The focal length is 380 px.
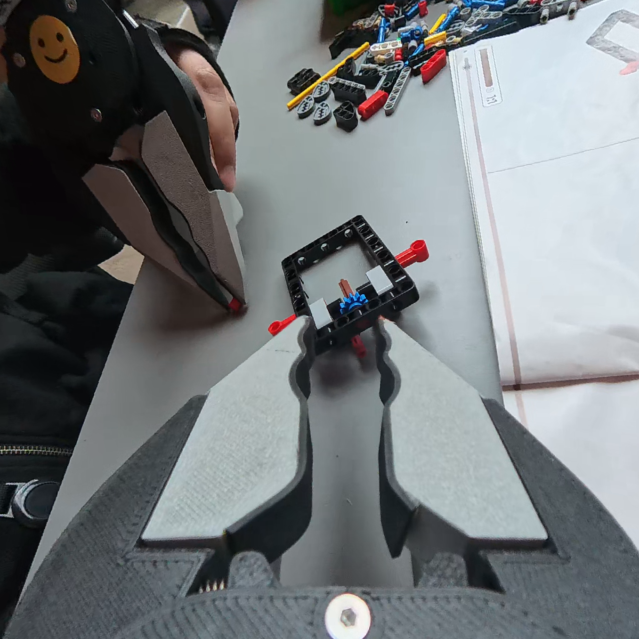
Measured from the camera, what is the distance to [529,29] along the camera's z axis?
0.27 metres

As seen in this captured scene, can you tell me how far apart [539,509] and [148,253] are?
0.23 m

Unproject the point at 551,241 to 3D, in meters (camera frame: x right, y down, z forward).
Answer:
(0.106, -0.034, 0.169)

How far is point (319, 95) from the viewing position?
0.34 m

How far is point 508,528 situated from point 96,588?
0.07 metres

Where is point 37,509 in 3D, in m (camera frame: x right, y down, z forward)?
(-0.163, 0.112, 0.222)

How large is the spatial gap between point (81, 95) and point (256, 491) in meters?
0.22

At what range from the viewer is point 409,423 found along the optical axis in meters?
0.08

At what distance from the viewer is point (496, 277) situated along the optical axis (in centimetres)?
16.7

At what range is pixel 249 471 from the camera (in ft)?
0.24

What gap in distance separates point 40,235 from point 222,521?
39.0 centimetres

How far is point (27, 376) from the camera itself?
0.903 feet

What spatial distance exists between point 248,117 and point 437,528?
401mm

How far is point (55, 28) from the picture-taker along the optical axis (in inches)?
7.82

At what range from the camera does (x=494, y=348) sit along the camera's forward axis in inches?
6.29

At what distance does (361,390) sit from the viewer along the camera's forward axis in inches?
6.93

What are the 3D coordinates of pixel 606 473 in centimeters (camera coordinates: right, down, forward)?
(9.6, 5.2, 11.5)

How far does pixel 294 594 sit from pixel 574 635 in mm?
39
